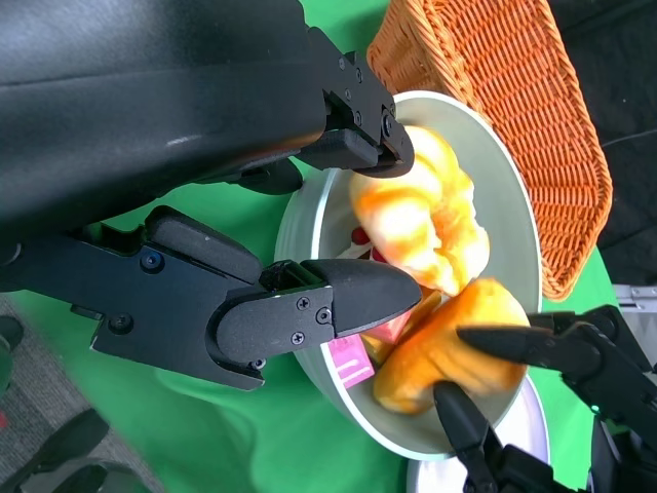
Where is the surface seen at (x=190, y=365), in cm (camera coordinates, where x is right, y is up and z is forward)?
(-3.5, -2.9, 9.7)

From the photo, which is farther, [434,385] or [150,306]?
[434,385]

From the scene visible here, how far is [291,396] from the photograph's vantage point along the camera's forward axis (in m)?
0.266

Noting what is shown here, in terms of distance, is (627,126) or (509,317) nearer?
(509,317)

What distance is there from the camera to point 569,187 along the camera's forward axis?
1.358 ft

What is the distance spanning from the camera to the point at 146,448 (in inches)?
8.51

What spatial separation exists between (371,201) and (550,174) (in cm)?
30.0

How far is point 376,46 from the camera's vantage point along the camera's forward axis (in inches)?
13.18

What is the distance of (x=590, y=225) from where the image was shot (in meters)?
0.381

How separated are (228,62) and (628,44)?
0.954 meters

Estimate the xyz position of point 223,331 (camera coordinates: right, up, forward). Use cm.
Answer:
(-2.8, -2.1, 9.9)

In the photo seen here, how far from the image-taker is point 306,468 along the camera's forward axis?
0.880 feet

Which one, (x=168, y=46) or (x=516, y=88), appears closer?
(x=168, y=46)

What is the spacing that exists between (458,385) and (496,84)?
0.322 metres

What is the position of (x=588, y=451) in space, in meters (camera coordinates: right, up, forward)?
(0.325, -0.261, 0.507)

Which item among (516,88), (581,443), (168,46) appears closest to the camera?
(168,46)

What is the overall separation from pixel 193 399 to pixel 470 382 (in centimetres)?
16.6

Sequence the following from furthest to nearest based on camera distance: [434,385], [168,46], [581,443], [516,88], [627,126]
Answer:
[627,126] → [581,443] → [516,88] → [434,385] → [168,46]

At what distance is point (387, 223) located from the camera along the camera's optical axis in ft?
0.704

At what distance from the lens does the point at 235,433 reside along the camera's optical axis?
24.3 cm

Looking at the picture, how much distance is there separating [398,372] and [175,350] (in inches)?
7.30

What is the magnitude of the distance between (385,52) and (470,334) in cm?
23.4

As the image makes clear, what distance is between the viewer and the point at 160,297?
91 mm
